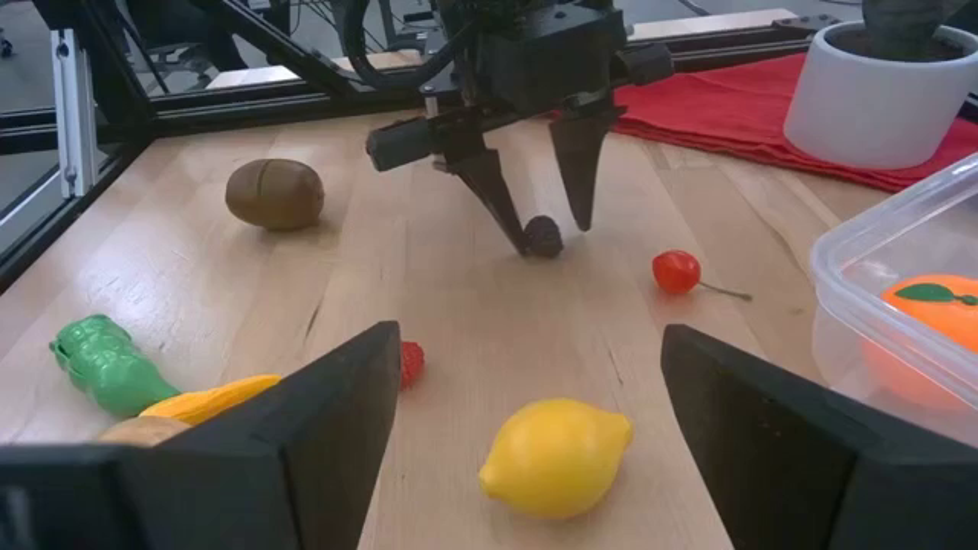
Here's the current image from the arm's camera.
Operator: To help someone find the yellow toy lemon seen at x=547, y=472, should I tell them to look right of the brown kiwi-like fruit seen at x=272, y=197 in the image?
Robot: Yes
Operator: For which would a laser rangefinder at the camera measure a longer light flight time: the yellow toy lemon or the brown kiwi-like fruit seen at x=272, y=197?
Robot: The brown kiwi-like fruit
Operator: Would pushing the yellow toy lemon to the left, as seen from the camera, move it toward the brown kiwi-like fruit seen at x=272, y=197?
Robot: Yes
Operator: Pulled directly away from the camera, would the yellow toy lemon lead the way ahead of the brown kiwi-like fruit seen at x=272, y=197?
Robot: No
